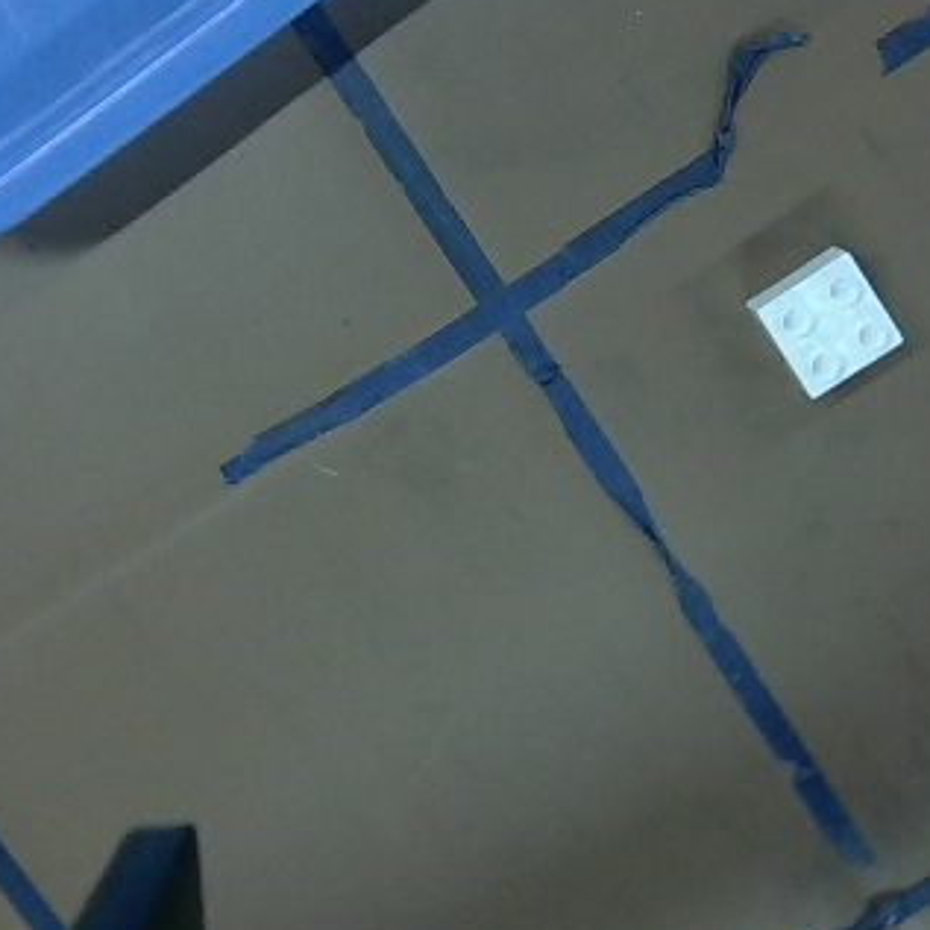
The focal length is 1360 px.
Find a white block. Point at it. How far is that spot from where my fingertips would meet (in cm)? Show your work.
Where the fingertips would meet: pixel (611, 861), depth ~ 16.0 cm
White block: pixel (825, 315), depth ~ 39.7 cm
Forward = object depth - fingertip depth = 39.7 - 16.0 = 23.7 cm
Right of the fingertips ~ 7.9 cm
Down from the fingertips ~ -7.1 cm
Distance = sqrt(forward**2 + right**2 + down**2) = sqrt(23.7**2 + 7.9**2 + (-7.1)**2) = 26.0 cm
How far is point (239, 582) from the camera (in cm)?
43.2
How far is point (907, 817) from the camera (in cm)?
44.4
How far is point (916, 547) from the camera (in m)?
0.429
